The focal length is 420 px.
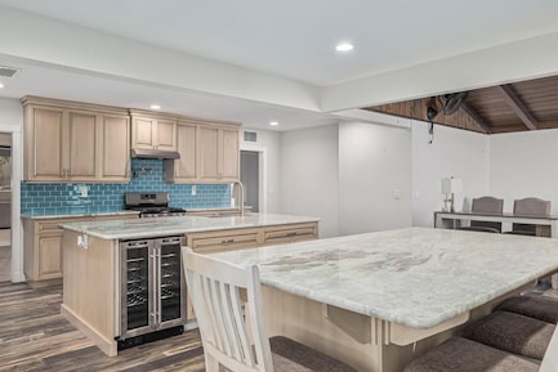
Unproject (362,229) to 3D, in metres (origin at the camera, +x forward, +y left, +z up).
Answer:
(6.72, -1.29, -0.68)

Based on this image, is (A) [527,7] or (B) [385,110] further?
(B) [385,110]

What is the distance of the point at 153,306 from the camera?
320cm

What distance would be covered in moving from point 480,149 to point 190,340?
262 inches

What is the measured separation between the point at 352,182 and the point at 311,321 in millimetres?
5058

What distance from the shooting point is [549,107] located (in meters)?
6.96

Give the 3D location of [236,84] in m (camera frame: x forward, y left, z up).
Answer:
(3.72, 0.39, 0.92)

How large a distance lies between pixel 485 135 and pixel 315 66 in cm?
554

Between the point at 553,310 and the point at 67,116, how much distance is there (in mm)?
5080

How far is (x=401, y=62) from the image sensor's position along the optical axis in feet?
12.5

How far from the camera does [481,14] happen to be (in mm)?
2758

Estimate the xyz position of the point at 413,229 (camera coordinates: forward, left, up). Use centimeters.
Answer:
(360, -109, -36)

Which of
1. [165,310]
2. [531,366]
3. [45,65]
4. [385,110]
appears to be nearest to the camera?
[531,366]

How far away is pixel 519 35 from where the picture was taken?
10.4 feet

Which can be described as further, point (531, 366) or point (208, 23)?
point (208, 23)

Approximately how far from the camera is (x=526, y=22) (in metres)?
2.93

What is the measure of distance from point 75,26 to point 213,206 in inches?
188

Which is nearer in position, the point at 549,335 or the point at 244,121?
the point at 549,335

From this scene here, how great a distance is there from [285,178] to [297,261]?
614 cm

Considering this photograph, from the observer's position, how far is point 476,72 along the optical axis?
3.53m

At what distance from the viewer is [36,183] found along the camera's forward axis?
4.98 metres

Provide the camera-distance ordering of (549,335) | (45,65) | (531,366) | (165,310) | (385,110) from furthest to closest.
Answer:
(385,110), (165,310), (45,65), (549,335), (531,366)

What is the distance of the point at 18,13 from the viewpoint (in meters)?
2.40
